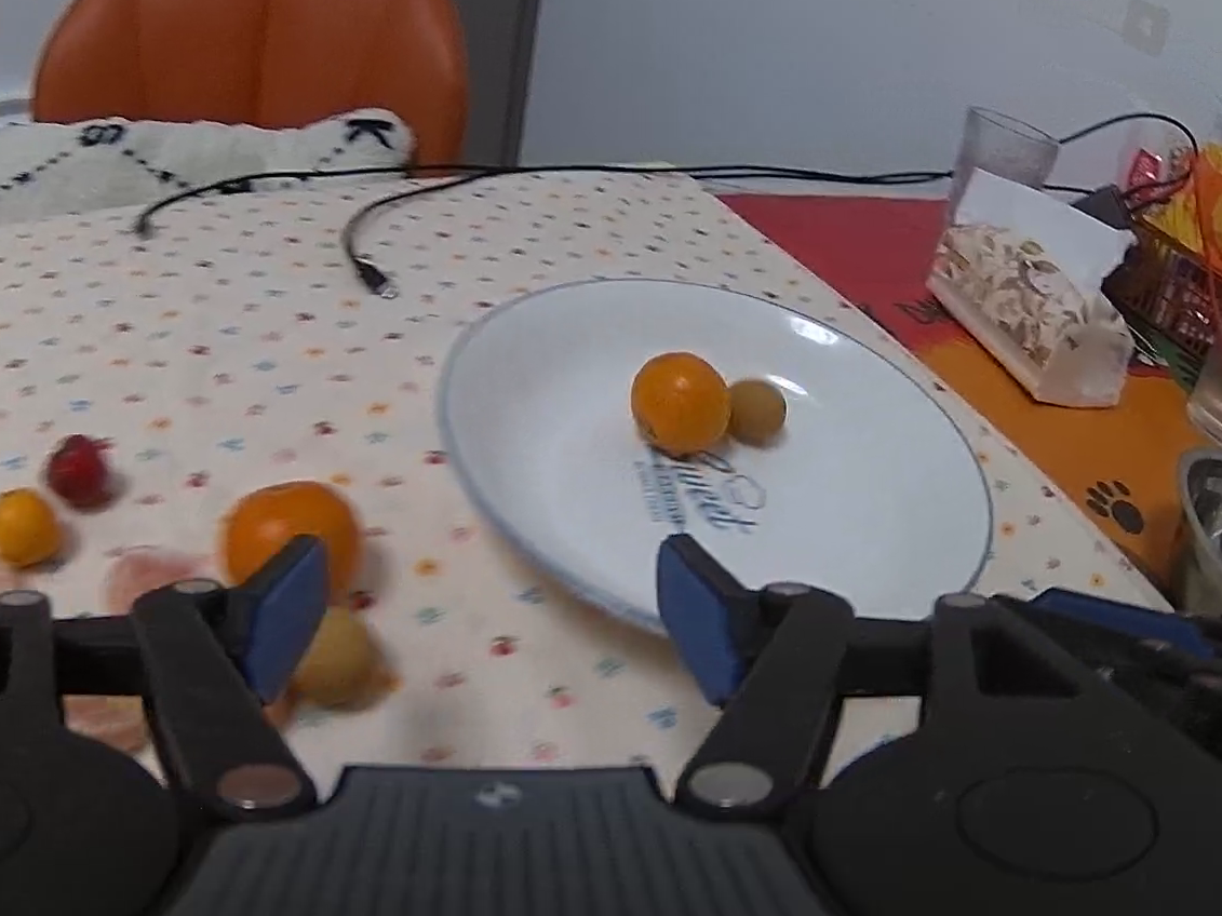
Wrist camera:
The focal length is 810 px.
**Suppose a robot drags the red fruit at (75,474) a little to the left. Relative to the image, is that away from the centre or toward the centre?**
Away from the centre.

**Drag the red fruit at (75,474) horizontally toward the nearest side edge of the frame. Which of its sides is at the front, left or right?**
Left.

